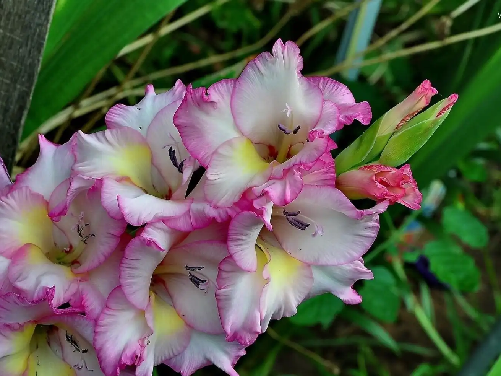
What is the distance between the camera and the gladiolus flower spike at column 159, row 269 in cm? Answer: 37.6
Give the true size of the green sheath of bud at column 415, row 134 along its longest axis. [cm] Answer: 4.5
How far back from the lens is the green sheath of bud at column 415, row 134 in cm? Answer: 34.4
